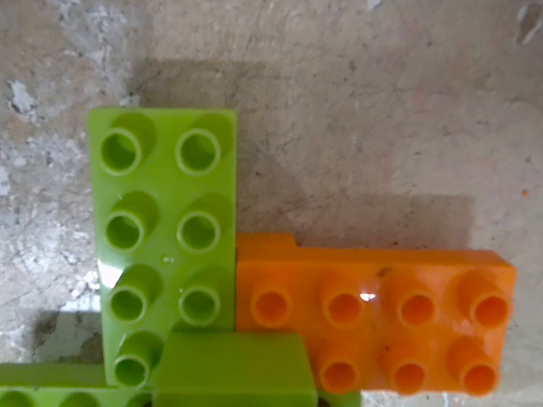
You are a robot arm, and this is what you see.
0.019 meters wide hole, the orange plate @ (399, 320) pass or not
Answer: No
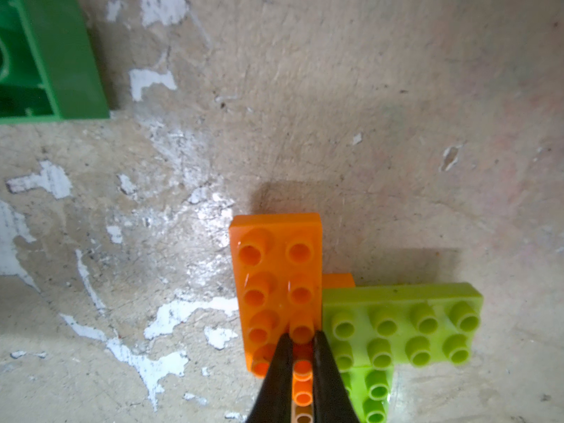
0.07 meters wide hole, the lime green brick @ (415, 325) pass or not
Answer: Yes
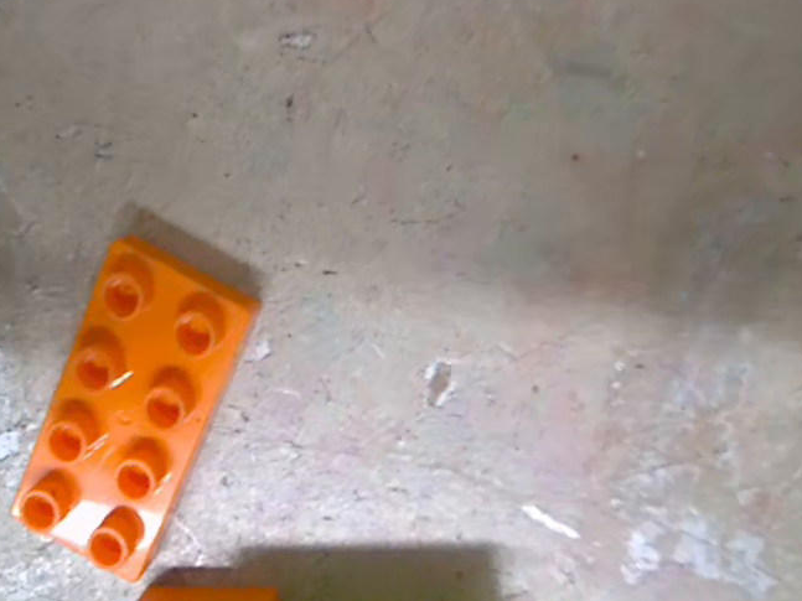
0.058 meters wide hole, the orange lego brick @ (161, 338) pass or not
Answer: Yes
